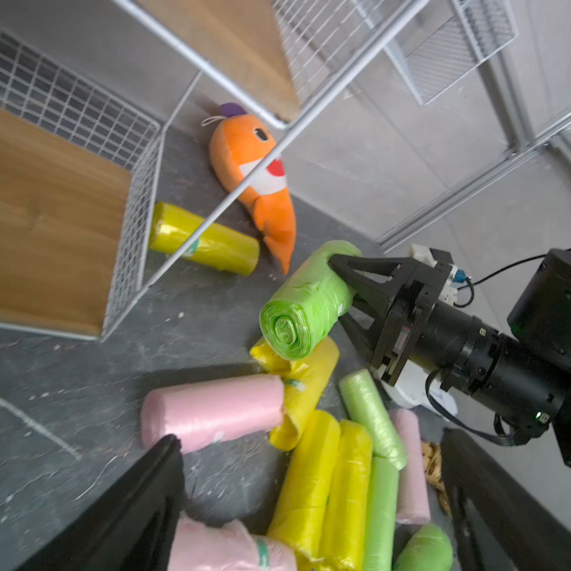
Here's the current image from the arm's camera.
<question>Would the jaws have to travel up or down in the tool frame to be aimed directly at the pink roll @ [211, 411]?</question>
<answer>For pointing at the pink roll @ [211, 411], the required vertical shift in gripper coordinates is down.</answer>
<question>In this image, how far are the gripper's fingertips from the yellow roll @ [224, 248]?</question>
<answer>That's about 32.1 centimetres.</answer>
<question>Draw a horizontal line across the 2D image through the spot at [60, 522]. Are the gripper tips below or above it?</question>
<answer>In the 2D image, the gripper tips are above the spot at [60, 522].</answer>
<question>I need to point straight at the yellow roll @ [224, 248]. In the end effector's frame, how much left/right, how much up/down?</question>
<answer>The gripper should go 10.8 centimetres to the left and 6.2 centimetres down.</answer>
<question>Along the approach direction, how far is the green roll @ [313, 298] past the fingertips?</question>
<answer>14.3 centimetres or so.</answer>
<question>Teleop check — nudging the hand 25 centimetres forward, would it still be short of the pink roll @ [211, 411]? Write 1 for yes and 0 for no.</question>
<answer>0</answer>
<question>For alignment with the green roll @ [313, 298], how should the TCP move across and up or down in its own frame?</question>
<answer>To line the gripper up with the green roll @ [313, 298] in its own frame, it should move 0.1 centimetres to the left and 3.6 centimetres down.</answer>
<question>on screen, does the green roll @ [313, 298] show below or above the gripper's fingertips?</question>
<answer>The green roll @ [313, 298] appears above the gripper's fingertips in the photo.</answer>
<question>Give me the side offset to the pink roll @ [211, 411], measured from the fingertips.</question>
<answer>Approximately 8.9 centimetres to the left.</answer>
